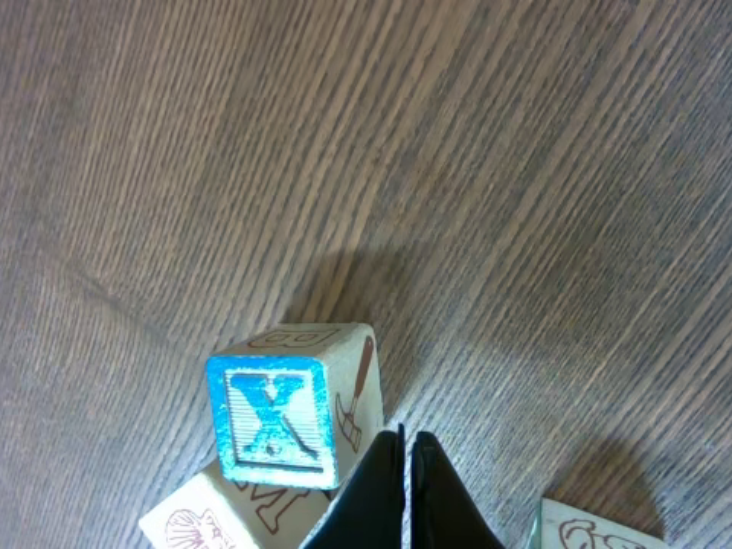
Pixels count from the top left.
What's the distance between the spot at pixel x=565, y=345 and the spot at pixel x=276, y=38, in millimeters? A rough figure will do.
About 105mm
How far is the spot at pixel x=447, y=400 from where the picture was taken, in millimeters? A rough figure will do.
About 126mm
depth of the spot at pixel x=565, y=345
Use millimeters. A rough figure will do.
About 113mm
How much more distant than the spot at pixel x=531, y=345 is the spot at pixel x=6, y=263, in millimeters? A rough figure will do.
About 61mm
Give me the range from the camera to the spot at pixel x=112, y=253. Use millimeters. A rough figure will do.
About 159mm
